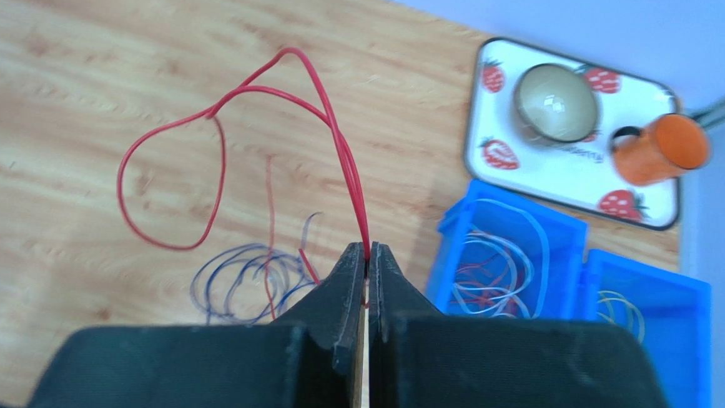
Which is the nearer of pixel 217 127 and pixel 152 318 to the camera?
pixel 152 318

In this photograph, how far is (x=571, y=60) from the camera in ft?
2.213

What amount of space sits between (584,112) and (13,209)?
2.592ft

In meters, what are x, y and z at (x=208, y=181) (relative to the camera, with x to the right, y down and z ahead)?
(-0.209, -0.031, 0.550)

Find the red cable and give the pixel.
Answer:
(291, 51)

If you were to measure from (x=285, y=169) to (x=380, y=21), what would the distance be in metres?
0.301

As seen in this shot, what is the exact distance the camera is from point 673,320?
0.497 meters

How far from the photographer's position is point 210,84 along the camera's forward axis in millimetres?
591

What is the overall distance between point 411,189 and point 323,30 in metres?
0.293

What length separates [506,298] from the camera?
53.2cm

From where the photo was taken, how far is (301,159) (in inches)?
22.67

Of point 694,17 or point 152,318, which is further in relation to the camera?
point 694,17

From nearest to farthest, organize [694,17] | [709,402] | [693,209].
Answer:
1. [709,402]
2. [694,17]
3. [693,209]

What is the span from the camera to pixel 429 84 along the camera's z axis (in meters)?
0.639

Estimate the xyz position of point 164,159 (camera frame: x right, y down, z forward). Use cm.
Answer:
(-27.0, -6.1, 55.0)

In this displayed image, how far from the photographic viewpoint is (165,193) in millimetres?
538

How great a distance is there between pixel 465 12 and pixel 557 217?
0.379m

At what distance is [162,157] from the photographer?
0.551 meters
